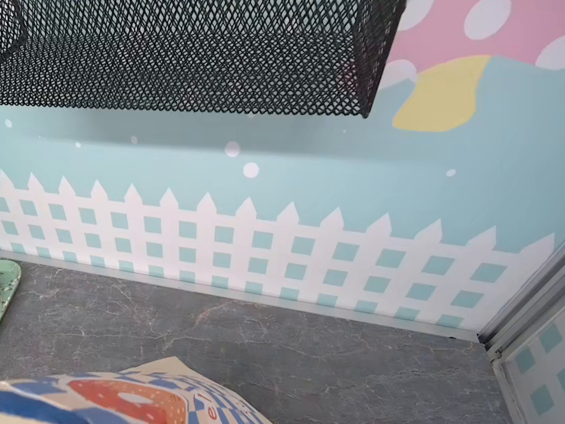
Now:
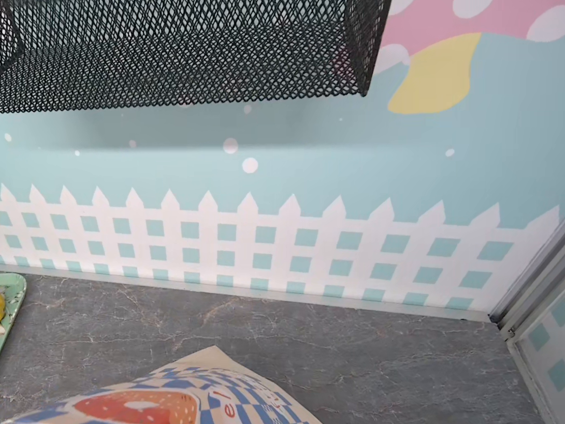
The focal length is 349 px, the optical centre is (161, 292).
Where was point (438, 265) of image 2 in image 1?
[432, 283]
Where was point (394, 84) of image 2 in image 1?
[399, 100]
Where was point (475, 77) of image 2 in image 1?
[481, 99]
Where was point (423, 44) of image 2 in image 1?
[431, 63]
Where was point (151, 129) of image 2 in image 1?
[153, 127]
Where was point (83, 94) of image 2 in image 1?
[83, 91]
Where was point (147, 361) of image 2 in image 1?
[137, 358]
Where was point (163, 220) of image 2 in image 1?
[162, 218]
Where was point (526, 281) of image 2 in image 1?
[517, 305]
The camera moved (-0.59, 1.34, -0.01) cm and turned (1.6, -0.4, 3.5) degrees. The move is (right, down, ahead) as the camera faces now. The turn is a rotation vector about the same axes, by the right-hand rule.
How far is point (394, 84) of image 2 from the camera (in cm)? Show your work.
In image 1: (399, 100)
Lens distortion: small, but non-square pixels can throw off triangulation
Depth by eye ≈ 37.9 cm
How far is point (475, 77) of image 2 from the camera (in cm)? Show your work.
In image 1: (481, 99)
Lens distortion: small, but non-square pixels can throw off triangulation
Depth by eye ≈ 35.7 cm
